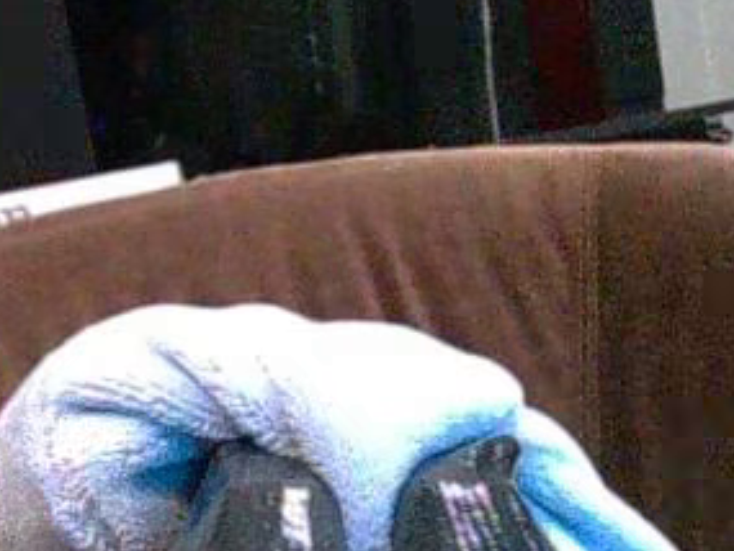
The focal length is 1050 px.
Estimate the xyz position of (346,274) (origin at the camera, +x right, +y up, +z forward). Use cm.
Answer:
(-1.6, 0.0, 70.9)

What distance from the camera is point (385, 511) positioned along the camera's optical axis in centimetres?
7.9

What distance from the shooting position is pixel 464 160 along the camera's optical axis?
2.528ft

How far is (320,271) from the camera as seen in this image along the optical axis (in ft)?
2.326

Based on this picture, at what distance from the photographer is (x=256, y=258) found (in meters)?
0.710

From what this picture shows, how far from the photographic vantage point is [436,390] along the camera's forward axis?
0.090 meters

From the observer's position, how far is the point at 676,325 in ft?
2.117

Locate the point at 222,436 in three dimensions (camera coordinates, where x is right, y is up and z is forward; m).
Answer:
(-0.013, -0.014, 0.089)

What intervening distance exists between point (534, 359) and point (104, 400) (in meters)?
0.600

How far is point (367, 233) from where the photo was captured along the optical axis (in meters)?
0.727

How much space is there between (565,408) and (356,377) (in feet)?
1.951

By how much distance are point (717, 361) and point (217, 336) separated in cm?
57.0

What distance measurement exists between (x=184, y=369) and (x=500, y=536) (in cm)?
3.3

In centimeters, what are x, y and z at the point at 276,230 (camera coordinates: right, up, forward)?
(-6.4, 3.0, 72.6)

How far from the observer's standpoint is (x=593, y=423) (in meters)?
0.658

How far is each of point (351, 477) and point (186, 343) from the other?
2.1 centimetres

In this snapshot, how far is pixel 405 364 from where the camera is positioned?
0.091 metres
